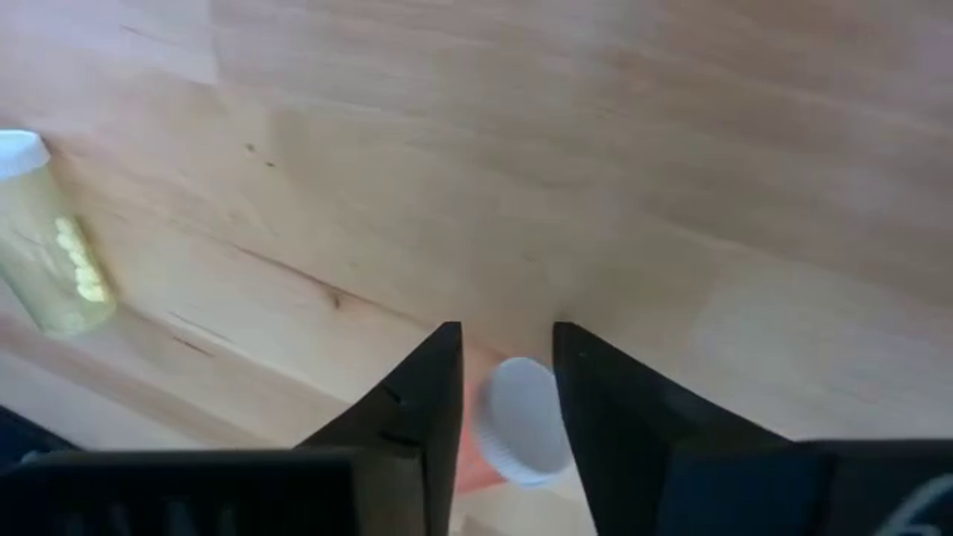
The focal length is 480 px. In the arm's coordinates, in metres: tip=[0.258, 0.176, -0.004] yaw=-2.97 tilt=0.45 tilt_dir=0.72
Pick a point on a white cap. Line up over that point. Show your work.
White cap: pixel (24, 155)
Where the gripper would land: (526, 330)
Error right in the image ≈ -0.151 m
Error up in the image ≈ 0.024 m
Image right, in the arm's axes = (cos(yaw), sin(yaw)) = (cos(-2.97), sin(-2.97)) = (-0.985, -0.171)
Image up, in the arm's axes = (-sin(yaw), cos(yaw)) = (0.171, -0.985)
Move = error right * image right + error up * image up = -0.151 * (-0.985, -0.171) + 0.024 * (0.171, -0.985) = (0.153, 0.002) m
New position = tip + move = (0.258, 0.176) + (0.153, 0.002) = (0.411, 0.178) m
Length of the move = sqrt(0.153^2 + 0.002^2) = 0.153 m
Already lined up (within 0.02 m)? 0.153 >= 0.02, so no
